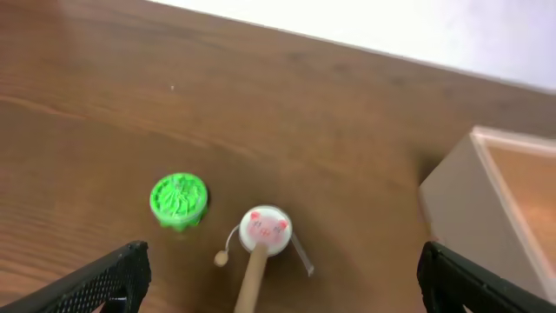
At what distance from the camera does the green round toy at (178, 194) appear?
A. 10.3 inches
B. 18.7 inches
A. 10.3 inches

